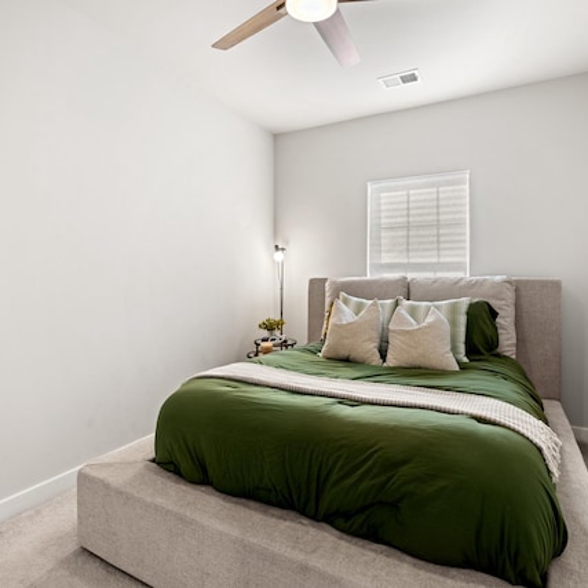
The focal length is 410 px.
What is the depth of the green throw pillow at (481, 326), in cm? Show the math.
Opposite edges: (482, 300), (481, 355)
True size ≈ 35.9 cm
Size in pixels = √((482 − 481)² + (355 − 300)²) = 55 px
Depth = focal length × true size / size in pixels = 410 × 35.9 / 55 = 267.6 cm
